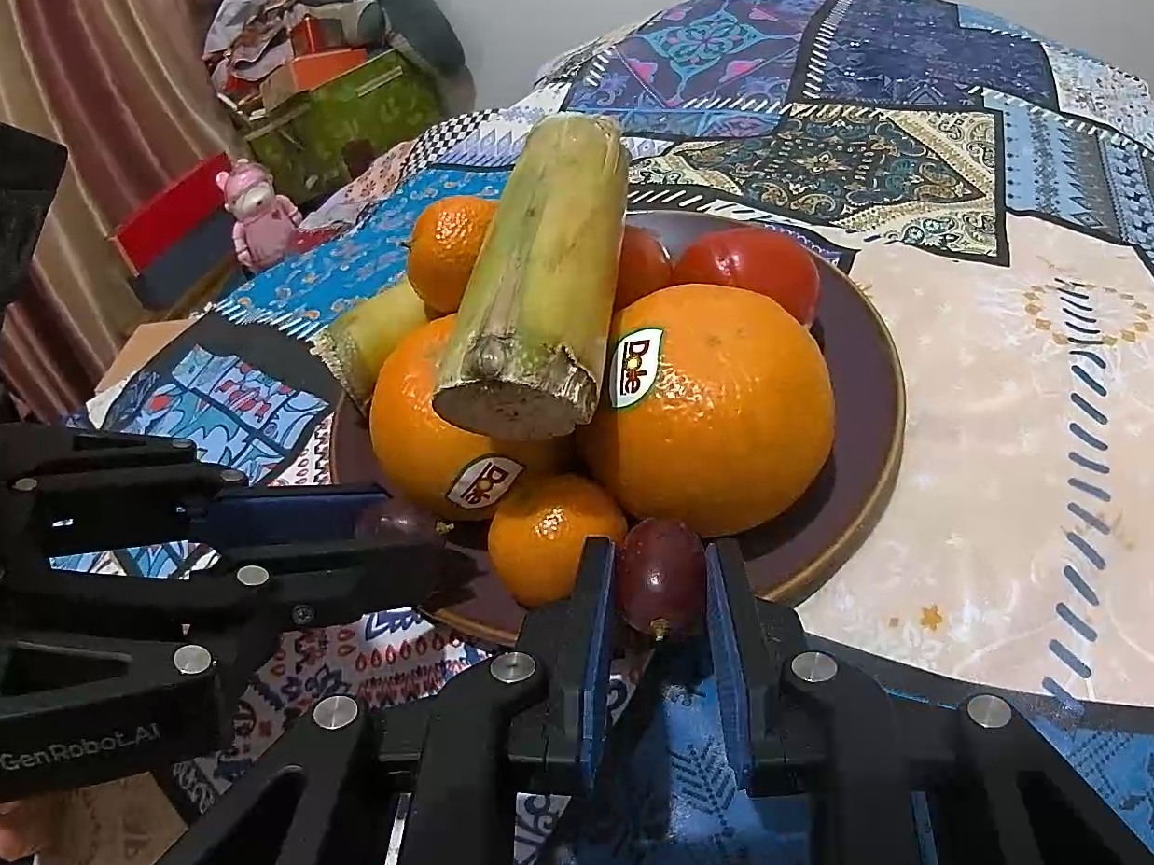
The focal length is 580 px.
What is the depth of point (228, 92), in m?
1.133
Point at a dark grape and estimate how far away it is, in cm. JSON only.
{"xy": [662, 565], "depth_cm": 11.5}
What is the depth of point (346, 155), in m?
1.012
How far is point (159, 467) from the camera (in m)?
0.110
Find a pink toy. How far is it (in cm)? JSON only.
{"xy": [269, 219], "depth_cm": 79.0}
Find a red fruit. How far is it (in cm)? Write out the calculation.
Pixel: (751, 257)
Edge pixels: (690, 245), (819, 288)
Apparent size = sqrt((819 - 690)**2 + (288 - 245)**2) = 136 px
Physical size ~ 4.4 cm
Distance = focal length * physical size / apparent size = 580 * 4.4 / 136 = 18.8 cm
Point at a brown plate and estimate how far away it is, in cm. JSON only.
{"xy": [792, 556], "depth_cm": 14.1}
